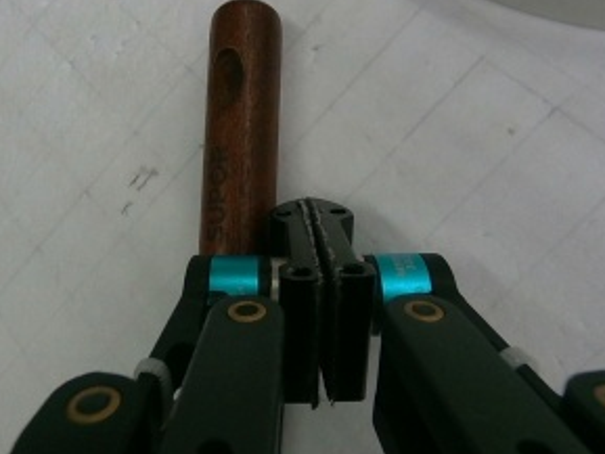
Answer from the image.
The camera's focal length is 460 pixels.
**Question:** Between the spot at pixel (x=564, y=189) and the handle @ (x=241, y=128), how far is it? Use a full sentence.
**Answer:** A string stretched from the handle @ (x=241, y=128) to the spot at pixel (x=564, y=189) would measure 7.1 centimeters.

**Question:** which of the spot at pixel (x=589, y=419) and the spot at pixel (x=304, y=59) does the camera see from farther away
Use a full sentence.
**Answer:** Checking the spot at pixel (x=589, y=419) against the spot at pixel (x=304, y=59), the farther from the camera turns out to be the spot at pixel (x=304, y=59).

